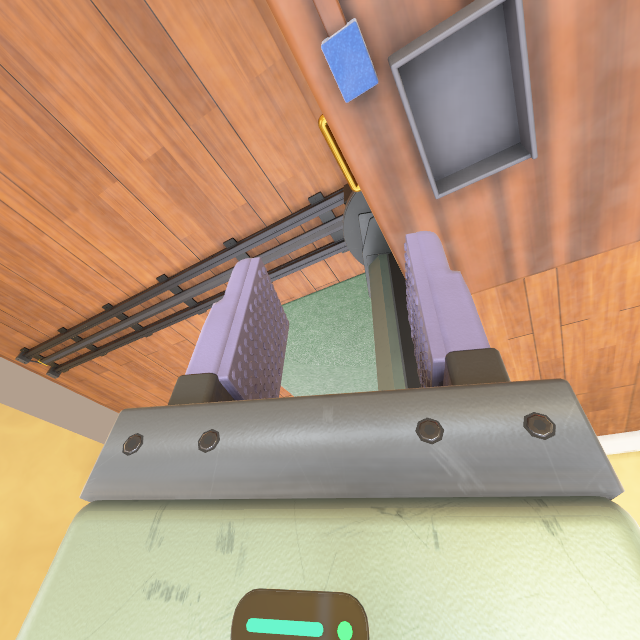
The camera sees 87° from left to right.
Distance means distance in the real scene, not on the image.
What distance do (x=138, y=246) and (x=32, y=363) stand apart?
61.38 inches

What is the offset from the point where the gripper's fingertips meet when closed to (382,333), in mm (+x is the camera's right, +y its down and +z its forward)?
(175, 53, 848)

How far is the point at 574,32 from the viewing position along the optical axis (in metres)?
0.291

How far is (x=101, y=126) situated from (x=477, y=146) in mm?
1321

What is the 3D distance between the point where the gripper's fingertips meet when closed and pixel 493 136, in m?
0.332

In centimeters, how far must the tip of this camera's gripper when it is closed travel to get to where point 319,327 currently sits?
176.0

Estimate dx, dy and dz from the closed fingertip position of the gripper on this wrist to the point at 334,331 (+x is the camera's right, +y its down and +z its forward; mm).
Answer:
(75, 79, 1780)

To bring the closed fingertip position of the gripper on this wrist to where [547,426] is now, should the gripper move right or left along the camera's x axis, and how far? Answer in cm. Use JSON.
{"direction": "right", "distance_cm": 3.0}

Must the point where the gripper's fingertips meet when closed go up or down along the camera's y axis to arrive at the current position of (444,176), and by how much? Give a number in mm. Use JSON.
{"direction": "up", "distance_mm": 151}

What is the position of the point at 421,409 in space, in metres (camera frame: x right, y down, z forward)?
(0.019, 0.017, 0.063)

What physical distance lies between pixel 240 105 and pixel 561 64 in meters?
1.035

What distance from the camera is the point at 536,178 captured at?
386 millimetres

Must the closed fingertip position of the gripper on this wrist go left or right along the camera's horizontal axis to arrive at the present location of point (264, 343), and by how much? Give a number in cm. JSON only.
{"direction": "left", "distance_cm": 2.7}

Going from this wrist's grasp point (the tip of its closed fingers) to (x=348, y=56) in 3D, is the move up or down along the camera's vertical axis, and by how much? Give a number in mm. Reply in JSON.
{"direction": "up", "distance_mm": 216}

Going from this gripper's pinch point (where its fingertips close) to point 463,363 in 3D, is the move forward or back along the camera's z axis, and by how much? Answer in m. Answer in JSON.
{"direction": "back", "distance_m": 0.058}

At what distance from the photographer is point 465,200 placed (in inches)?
16.12

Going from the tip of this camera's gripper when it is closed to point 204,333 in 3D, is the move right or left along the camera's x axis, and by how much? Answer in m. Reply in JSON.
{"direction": "left", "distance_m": 0.042}

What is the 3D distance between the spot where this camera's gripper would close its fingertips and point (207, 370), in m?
0.062

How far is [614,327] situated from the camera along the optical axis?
5.890ft

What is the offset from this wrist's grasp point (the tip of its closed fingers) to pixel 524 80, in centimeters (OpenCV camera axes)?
(16.7, -19.0, 15.5)
